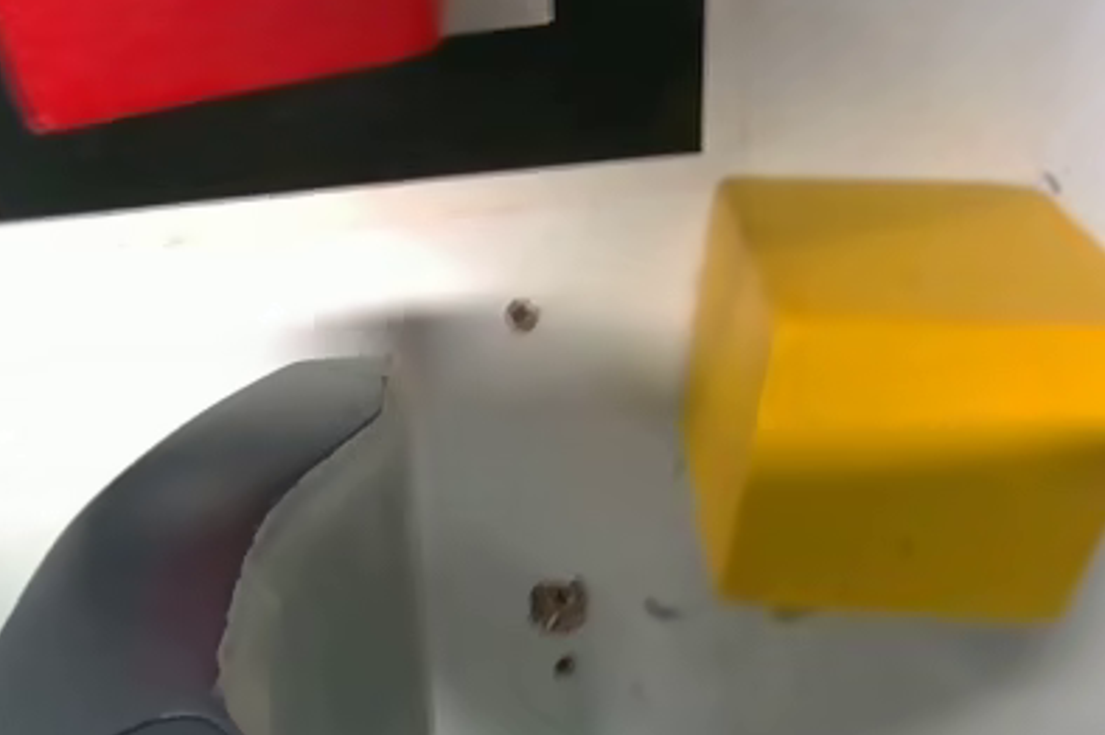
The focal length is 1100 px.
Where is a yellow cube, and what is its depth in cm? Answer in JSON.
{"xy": [938, 380], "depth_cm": 10.9}
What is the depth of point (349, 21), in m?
0.095
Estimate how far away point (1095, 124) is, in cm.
13.3
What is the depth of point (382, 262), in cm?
15.2
